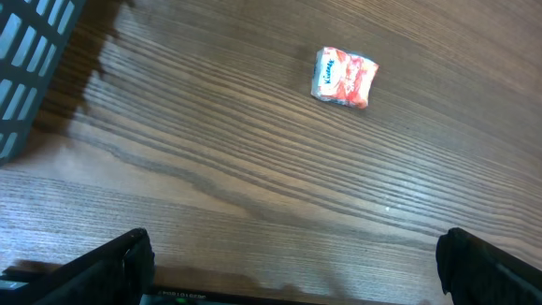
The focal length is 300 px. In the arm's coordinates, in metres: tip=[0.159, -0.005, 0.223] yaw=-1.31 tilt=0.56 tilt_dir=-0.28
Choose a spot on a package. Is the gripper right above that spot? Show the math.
Package: at (346, 70)
Where the gripper would land: (227, 171)
Gap right in the picture: about 0.123 m
Gap up in the picture: about 0.112 m
Picture right, in the arm's axes = (cos(yaw), sin(yaw)) = (cos(-1.31), sin(-1.31)) = (0.258, -0.966)
Picture up, in the arm's axes = (-sin(yaw), cos(yaw)) = (0.966, 0.258)
Move = gap right * picture right + gap up * picture up = 0.123 * (0.258, -0.966) + 0.112 * (0.966, 0.258) = (0.140, -0.090) m
Target = tip + move = (0.159, -0.005) + (0.140, -0.090) = (0.299, -0.095) m
Distance to move = sqrt(0.140^2 + (-0.090)^2) = 0.166 m
Lined up (within 0.02 m)? 0.166 >= 0.02, so no
